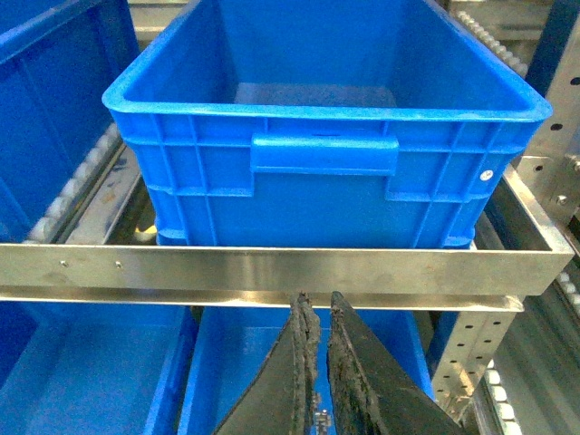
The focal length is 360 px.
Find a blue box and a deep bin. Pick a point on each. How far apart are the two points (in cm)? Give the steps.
Blue box: pixel (296, 122), depth ≈ 25.2 cm
Deep bin: pixel (121, 348), depth ≈ 84.5 cm
Difference across the image ≈ 54.4 cm
Depth difference = 84.5 - 25.2 = 59.3 cm
Distance = √(difference across the image² + depth difference²) = √(54.4² + 59.3²) = 80.5 cm
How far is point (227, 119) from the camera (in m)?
0.26
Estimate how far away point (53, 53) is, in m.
0.42
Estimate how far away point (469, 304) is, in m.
0.40
